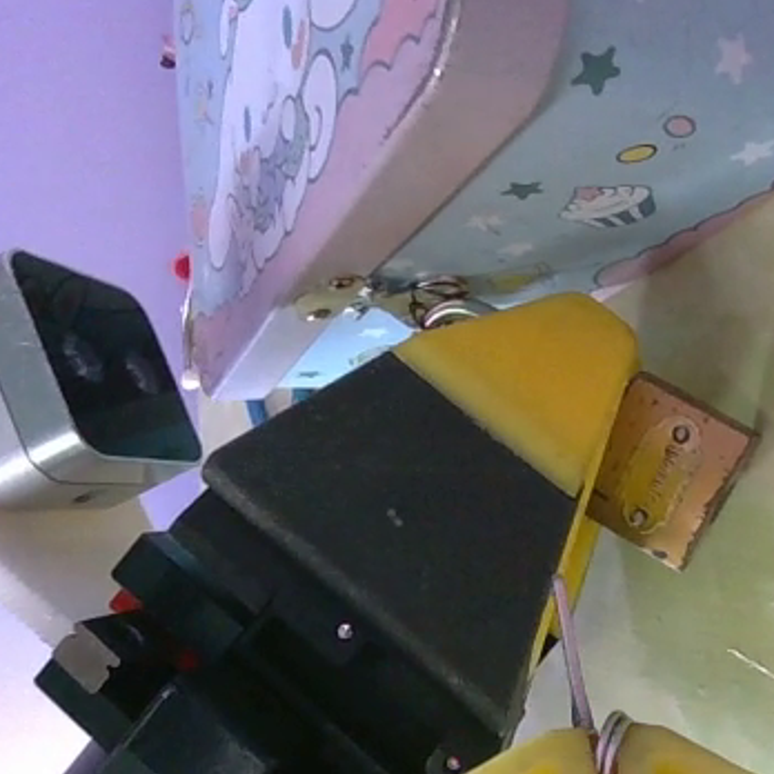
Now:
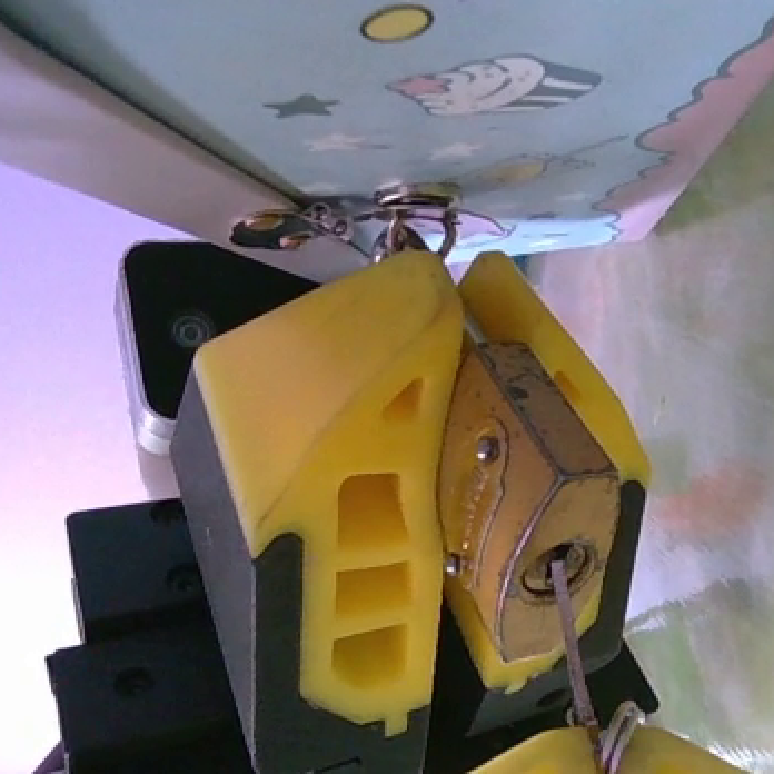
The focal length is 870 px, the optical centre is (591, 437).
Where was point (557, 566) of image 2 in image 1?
moved
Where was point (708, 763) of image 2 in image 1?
on the gripper
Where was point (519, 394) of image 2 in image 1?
moved
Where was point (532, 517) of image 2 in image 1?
moved
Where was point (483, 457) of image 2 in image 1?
moved
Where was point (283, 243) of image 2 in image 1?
moved
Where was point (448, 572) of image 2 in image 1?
moved
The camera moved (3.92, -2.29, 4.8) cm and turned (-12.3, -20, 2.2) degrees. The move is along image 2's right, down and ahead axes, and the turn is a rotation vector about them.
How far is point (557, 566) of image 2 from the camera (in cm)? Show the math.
In image 1: it moved, so can't triangulate
Estimated depth ≈ 10.9 cm
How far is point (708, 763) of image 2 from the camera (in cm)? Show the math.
In image 1: it moves with the camera, so can't triangulate
Estimated depth ≈ 8.1 cm
